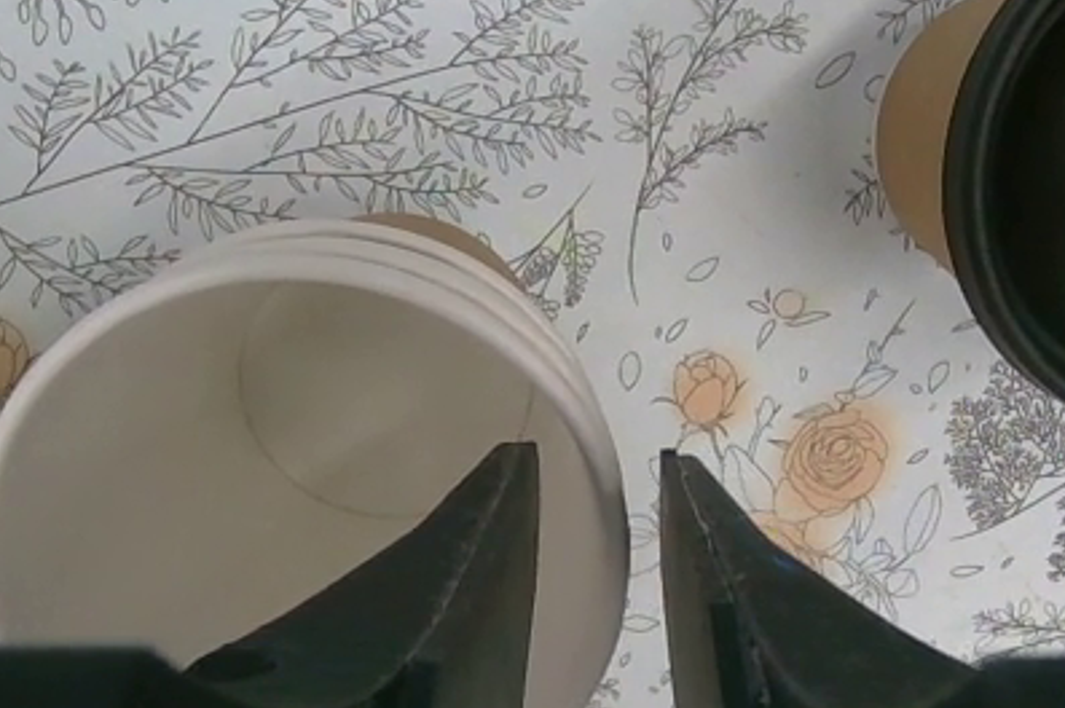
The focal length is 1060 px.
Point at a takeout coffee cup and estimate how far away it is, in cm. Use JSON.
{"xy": [237, 430], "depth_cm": 22.4}
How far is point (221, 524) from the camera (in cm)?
20.3
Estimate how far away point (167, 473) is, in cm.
19.2
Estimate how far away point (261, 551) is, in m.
0.21
